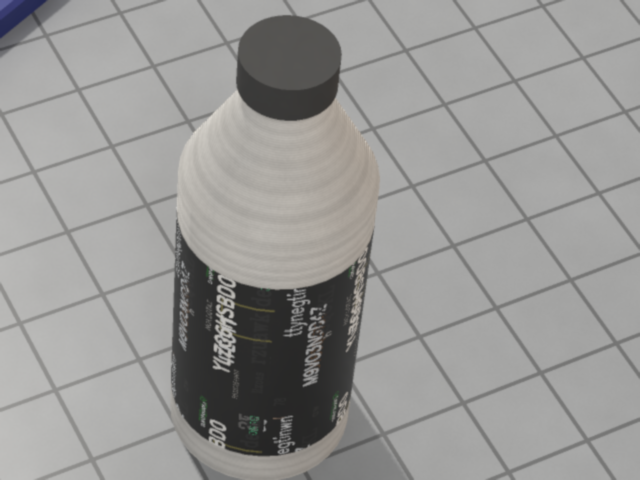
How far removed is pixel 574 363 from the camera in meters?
0.81

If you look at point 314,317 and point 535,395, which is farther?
point 535,395

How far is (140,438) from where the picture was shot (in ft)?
2.56

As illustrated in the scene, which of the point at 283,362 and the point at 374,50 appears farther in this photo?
the point at 374,50

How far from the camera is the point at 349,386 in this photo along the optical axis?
765 mm

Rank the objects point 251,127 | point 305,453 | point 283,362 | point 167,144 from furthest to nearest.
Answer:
point 167,144
point 305,453
point 283,362
point 251,127

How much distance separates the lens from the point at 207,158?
0.68m

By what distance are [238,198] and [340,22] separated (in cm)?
25.4

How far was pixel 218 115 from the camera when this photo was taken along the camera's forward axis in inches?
26.85

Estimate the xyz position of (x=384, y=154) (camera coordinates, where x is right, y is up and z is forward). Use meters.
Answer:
(0.025, 0.033, 0.871)

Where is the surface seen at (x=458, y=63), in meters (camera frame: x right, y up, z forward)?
(0.055, 0.070, 0.905)

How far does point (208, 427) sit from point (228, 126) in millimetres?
129

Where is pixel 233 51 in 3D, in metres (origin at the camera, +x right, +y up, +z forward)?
(-0.034, 0.074, 0.900)

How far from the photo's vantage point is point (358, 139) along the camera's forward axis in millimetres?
689

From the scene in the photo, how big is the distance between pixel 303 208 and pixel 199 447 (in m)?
0.13

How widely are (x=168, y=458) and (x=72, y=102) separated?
16.8cm

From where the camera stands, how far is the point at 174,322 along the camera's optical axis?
0.74 m

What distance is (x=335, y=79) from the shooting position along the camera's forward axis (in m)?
0.66

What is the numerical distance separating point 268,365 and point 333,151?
0.277 ft

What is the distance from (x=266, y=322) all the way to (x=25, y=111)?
20.7 centimetres

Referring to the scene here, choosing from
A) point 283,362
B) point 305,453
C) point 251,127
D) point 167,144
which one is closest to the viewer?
point 251,127

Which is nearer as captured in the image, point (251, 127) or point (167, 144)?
point (251, 127)

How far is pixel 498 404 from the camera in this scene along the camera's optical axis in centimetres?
80.0
